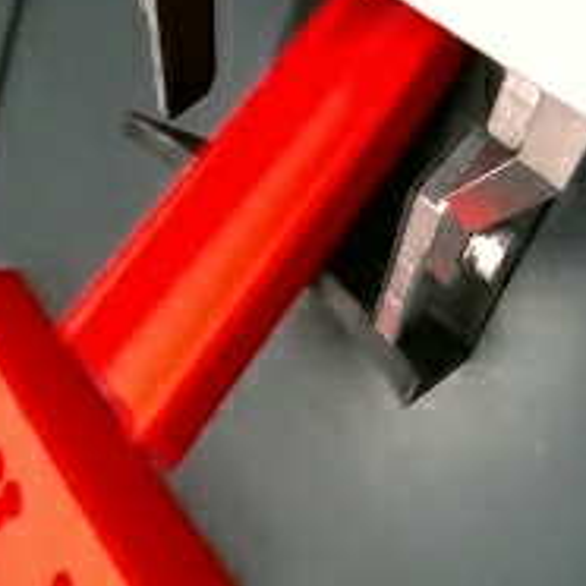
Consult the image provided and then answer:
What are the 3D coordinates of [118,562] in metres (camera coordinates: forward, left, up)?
(0.212, 0.077, -0.090)

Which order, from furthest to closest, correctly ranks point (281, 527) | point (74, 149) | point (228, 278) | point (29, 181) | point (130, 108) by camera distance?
point (29, 181)
point (74, 149)
point (130, 108)
point (281, 527)
point (228, 278)

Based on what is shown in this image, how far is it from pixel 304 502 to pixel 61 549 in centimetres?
11.9

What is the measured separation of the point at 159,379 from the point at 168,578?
0.129 meters

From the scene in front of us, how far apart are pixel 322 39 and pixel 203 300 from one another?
7.5 centimetres

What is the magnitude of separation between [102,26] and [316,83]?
0.194 m

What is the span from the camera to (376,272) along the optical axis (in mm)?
196

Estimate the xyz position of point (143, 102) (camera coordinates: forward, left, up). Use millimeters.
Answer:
(268, 83, 80)

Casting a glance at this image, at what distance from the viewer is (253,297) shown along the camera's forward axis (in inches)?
5.10

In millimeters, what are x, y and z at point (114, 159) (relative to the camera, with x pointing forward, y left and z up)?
(279, 104, 59)

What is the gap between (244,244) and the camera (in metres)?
0.133

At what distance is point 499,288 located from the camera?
0.580 ft

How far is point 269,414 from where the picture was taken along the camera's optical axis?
9.09 inches

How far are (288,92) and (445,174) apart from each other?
59 mm

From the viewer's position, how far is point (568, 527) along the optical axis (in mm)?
175

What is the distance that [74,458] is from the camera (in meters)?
0.239

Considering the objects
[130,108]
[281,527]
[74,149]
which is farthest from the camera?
[74,149]

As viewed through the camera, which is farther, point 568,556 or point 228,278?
point 568,556

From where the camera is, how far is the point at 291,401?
0.225 meters

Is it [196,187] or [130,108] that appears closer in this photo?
[196,187]

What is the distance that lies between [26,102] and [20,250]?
7.6 centimetres

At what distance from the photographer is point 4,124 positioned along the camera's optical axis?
333 mm

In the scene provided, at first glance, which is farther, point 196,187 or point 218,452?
point 218,452
